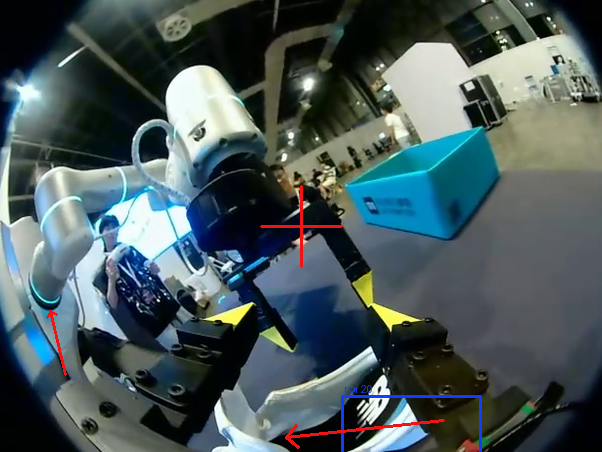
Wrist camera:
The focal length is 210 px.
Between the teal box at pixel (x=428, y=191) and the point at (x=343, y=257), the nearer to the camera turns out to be the point at (x=343, y=257).
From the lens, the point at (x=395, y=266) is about thirty-six centimetres away.
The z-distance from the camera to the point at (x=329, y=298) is forty-one centimetres.
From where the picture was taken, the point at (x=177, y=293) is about three hundred one centimetres away.
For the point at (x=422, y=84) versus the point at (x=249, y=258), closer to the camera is the point at (x=249, y=258).
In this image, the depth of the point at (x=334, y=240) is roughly eighteen centimetres.
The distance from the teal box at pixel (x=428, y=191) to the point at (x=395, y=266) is sixteen centimetres.
